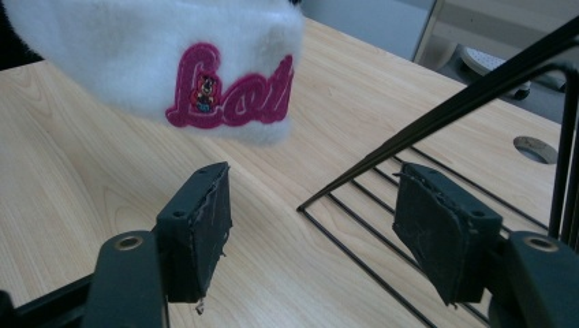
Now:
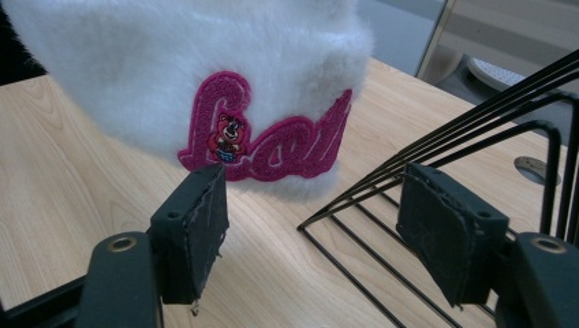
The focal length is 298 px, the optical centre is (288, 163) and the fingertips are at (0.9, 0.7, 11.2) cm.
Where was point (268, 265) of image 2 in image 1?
[268, 247]
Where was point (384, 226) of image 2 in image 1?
[384, 205]
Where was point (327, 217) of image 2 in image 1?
[324, 197]
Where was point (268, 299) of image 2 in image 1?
[269, 280]
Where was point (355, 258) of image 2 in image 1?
[357, 238]
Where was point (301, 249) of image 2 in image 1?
[301, 229]
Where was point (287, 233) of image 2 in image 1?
[286, 214]
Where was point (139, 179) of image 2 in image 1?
[132, 164]
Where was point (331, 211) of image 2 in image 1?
[328, 190]
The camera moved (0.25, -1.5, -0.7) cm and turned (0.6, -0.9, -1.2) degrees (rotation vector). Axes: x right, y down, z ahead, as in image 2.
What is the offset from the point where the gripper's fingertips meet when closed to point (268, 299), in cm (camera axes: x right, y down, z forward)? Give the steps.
Match in image 1: (269, 280)
Lens distortion: small
Without the rotation = (269, 280) rotated by (-0.6, 0.9, 1.2) degrees = (271, 283)
Shift in y = 283 - 299 = -16 px
Pixels from centre = 283 - 163 = 120 px
Depth = (focal length * move down - pixels from centre * move ahead) / shift = (298 * (-1.5) - 120 * (-0.7)) / (-16) = (-447 - (-84)) / (-16) = -363 / (-16) = 22.7 cm
Right of the camera ≈ -1.6 cm
Down from the camera ≈ 10.5 cm
Offset = (right, down, depth) - fingertips = (-1.6, 10.5, 22.7) - (0.9, 0.7, 11.2) = (-2.5, 9.8, 11.5) cm
Between the fingers? no
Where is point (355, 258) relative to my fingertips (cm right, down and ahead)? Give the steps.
Match in image 1: (357, 238)
Lens distortion: small
Without the rotation = (357, 238) rotated by (-0.6, 0.9, 1.2) degrees = (361, 243)
Shift in y = 243 - 258 = -15 px
Pixels from centre = 243 - 163 = 80 px
Depth = (focal length * move down - pixels from centre * move ahead) / shift = (298 * (-1.5) - 80 * (-0.7)) / (-15) = (-447 - (-56)) / (-15) = -391 / (-15) = 26.1 cm
Right of the camera = (x - centre x) * depth / focal length = (355 - 288) * 26.1 / 298 = 5.9 cm
Down from the camera = (y - centre y) * depth / focal length = (258 - 163) * 26.1 / 298 = 8.3 cm
Offset = (right, down, depth) - fingertips = (5.9, 8.3, 26.1) - (0.9, 0.7, 11.2) = (5.0, 7.6, 14.9) cm
Between the fingers? no
